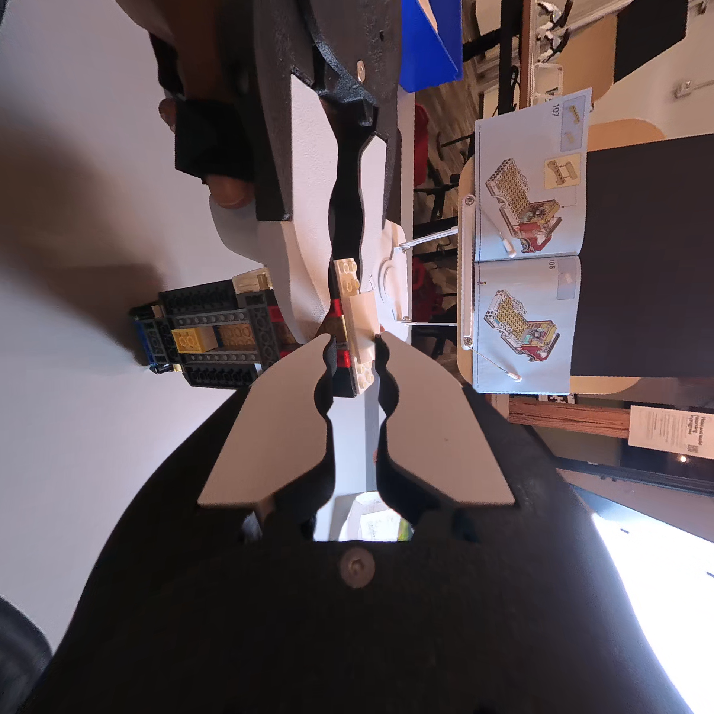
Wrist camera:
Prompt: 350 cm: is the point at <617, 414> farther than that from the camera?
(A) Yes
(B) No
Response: B

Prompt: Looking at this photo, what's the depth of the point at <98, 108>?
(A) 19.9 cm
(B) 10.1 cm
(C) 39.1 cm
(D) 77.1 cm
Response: A

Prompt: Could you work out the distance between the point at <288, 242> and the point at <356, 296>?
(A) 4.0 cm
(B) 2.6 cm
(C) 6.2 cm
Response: A

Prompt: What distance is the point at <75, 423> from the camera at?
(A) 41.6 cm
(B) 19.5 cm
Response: B

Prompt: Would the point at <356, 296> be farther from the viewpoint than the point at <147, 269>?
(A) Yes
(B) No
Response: B

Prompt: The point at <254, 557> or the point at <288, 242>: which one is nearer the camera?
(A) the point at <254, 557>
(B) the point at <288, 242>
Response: A

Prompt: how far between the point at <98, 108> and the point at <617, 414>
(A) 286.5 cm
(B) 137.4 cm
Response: A

